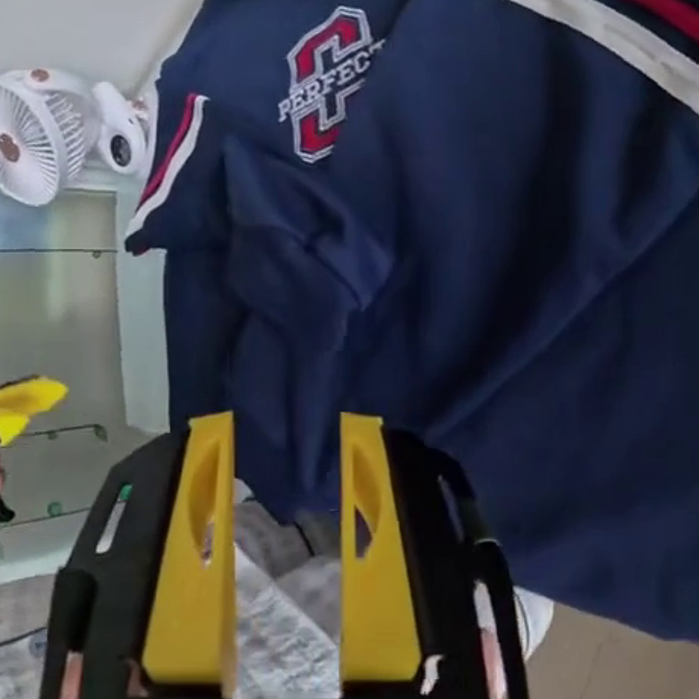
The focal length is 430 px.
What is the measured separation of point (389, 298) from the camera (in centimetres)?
23.2

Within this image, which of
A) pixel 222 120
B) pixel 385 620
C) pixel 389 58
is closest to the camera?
pixel 385 620

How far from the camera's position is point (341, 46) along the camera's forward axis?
0.250 m

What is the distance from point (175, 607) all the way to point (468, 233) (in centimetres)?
19.3

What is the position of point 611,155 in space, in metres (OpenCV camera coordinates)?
(0.104, -0.078, 0.146)

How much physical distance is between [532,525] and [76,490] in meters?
0.702

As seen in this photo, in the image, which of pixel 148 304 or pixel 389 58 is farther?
pixel 148 304

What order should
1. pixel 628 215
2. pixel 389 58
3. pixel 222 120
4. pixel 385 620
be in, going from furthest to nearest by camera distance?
1. pixel 222 120
2. pixel 389 58
3. pixel 628 215
4. pixel 385 620

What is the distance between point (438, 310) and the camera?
214mm

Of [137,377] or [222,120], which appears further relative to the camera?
[137,377]

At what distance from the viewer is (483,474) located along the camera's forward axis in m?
0.201

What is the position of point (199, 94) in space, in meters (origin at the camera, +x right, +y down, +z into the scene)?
(-0.136, -0.255, 0.366)

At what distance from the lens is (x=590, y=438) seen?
167mm

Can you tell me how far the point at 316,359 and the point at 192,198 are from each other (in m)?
0.224

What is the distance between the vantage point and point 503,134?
183 mm

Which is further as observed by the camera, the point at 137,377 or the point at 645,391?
the point at 137,377

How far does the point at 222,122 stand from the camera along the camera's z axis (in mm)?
343

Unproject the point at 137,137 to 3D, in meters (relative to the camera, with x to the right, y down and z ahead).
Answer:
(-0.248, -0.270, 0.452)

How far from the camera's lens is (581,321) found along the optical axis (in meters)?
0.169

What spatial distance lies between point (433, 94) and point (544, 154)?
0.226 feet

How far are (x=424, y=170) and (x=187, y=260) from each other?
26.7cm

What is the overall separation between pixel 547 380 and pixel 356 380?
0.359 ft

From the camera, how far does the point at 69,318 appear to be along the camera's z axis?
58.5cm
